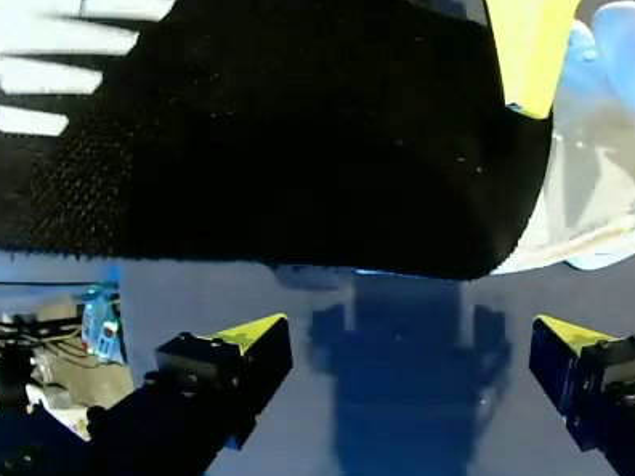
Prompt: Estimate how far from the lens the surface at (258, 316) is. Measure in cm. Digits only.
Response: 24.0

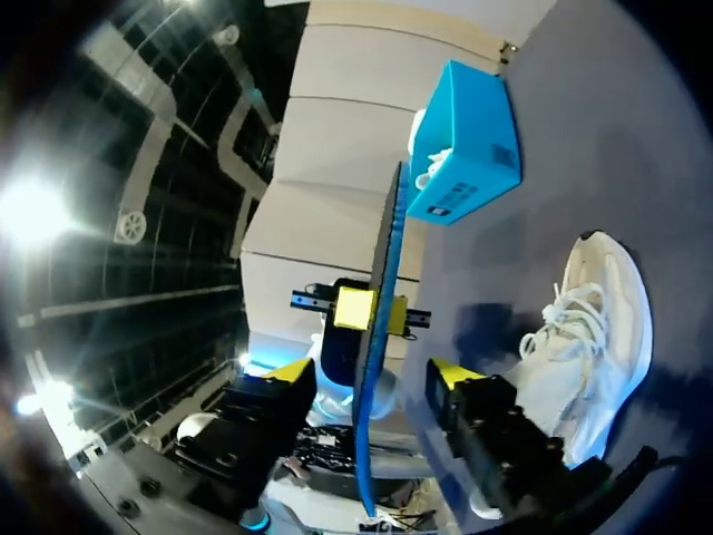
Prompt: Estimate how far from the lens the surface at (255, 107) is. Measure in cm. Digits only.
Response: 439.3

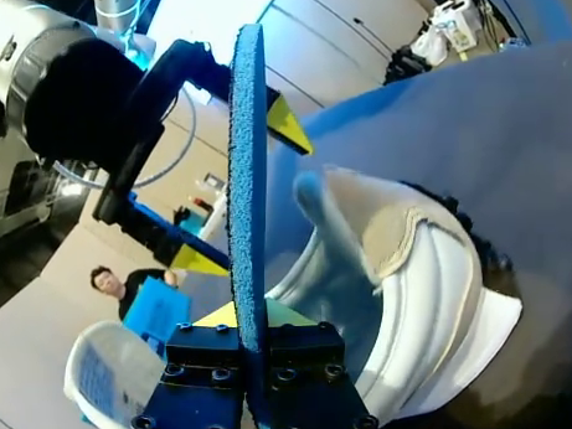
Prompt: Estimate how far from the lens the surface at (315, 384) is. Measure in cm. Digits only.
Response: 6.4

